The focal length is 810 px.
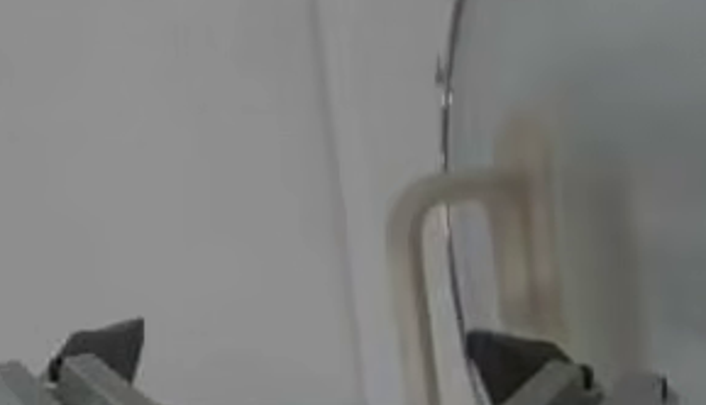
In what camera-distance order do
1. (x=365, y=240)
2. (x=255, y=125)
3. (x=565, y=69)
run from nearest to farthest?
(x=565, y=69) → (x=365, y=240) → (x=255, y=125)

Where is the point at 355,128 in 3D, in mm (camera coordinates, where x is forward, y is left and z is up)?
(573, 0, 53)

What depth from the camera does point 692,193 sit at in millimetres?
210

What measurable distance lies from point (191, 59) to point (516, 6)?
394 millimetres

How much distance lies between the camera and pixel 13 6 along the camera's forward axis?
0.59 meters

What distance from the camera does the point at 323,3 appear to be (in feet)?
2.03

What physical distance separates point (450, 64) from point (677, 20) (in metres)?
0.16

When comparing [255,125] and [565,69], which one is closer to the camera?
[565,69]

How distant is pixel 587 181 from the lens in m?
0.26

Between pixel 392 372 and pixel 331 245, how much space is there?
13.2cm

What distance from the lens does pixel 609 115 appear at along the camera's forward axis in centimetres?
24.0

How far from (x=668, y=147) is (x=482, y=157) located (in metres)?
0.13

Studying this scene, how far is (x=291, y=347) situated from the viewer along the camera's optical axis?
0.65 metres

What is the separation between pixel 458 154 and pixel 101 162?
13.71 inches

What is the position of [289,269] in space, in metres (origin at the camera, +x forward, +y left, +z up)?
(0.651, 0.053, -0.053)

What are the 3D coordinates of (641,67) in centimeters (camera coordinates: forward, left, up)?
(22.0, -7.6, 3.6)

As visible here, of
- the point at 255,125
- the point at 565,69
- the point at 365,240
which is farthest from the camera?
the point at 255,125

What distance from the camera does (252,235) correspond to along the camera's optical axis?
64.5 cm

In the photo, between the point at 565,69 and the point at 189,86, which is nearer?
the point at 565,69

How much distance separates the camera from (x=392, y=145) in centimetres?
48.5

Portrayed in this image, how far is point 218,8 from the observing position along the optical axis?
0.63 metres

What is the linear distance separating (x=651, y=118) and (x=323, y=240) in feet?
1.48
